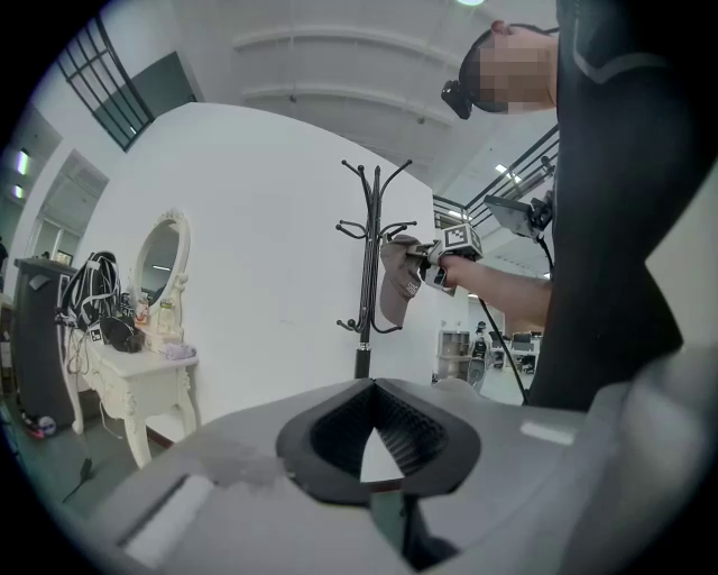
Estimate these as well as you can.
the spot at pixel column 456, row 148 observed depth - 346.1 cm
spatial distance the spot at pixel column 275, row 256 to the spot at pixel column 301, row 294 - 25.4 cm
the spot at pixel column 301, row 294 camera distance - 81.5 cm
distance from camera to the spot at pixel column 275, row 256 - 82.8 cm
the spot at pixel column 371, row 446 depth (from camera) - 69.3 cm
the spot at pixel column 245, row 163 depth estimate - 91.0 cm
